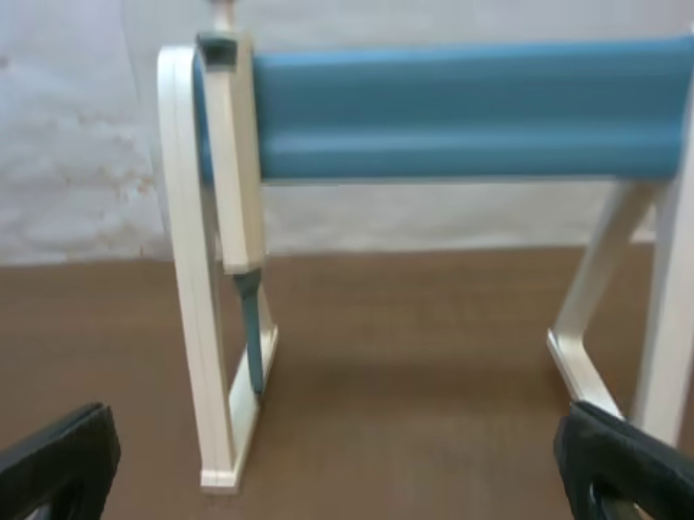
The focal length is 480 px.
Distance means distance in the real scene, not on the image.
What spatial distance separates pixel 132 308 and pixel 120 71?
0.857 ft

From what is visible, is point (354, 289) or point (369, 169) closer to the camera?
point (369, 169)

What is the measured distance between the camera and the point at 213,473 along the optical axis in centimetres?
33.0

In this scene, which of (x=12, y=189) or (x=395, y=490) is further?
(x=12, y=189)

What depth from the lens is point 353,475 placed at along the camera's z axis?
0.336 meters

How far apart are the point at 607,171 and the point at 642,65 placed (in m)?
0.053

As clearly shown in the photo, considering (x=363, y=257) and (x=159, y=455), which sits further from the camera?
(x=363, y=257)

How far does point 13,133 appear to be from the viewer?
541mm

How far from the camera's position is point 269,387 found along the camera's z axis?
41.4 centimetres

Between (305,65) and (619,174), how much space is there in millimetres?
177

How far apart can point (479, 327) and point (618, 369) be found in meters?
0.123

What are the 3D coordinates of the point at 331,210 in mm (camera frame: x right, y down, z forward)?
(-19, -62, 587)

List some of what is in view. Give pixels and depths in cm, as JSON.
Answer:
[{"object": "stand", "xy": [469, 106], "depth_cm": 25.4}, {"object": "pipette", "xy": [237, 188], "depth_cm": 24.6}]

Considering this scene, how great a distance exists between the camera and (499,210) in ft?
1.923

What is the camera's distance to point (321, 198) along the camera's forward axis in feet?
1.904

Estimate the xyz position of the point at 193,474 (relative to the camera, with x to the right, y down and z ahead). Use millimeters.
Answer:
(-112, 157, 341)

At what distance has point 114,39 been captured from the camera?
49.7 centimetres

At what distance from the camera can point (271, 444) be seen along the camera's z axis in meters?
0.361
